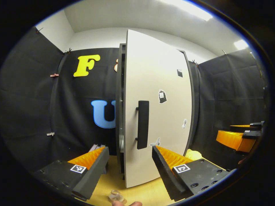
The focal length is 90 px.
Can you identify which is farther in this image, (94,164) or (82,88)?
(82,88)

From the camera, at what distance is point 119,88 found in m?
0.39

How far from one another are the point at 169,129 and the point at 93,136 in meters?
0.77

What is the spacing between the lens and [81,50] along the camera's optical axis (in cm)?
79.6

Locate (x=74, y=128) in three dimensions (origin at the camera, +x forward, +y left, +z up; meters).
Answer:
(0.748, 0.641, -0.294)

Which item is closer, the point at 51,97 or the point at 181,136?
the point at 181,136

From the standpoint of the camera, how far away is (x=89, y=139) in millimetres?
776

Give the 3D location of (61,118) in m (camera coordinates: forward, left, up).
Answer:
(0.723, 0.808, -0.190)

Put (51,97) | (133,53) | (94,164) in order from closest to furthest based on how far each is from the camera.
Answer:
(94,164)
(133,53)
(51,97)

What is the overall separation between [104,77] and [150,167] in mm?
908

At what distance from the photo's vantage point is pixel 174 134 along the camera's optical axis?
0.36 m

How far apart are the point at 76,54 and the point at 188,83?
47.62 inches

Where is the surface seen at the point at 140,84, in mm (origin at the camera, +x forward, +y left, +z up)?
(293, -11, 68)

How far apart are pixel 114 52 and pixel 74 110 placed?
2.764 ft

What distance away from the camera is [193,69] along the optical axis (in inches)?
46.13

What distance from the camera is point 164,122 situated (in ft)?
1.09

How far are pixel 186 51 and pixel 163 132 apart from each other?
1.47 m

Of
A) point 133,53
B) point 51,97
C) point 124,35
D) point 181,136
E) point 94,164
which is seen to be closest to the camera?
point 94,164

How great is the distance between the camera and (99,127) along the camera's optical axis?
808 millimetres

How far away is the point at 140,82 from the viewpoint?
0.29 metres

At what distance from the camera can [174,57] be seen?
382 millimetres

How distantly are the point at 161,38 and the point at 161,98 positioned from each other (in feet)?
4.38

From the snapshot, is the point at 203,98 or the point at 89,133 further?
the point at 203,98
